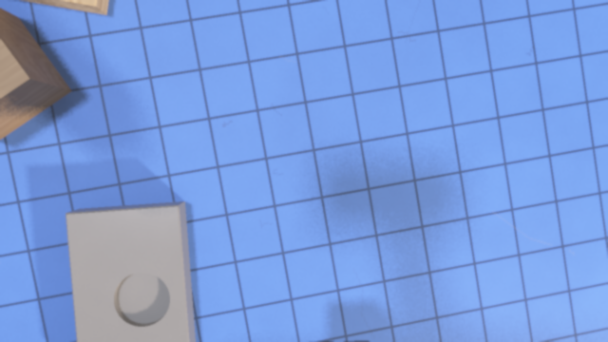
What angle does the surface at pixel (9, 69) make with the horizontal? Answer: around 0°
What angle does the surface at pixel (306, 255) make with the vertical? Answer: around 90°
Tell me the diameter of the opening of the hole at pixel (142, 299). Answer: around 0.8 in
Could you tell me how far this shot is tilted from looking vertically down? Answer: around 5°
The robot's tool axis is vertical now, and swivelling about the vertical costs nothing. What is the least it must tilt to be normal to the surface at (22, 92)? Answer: around 90°
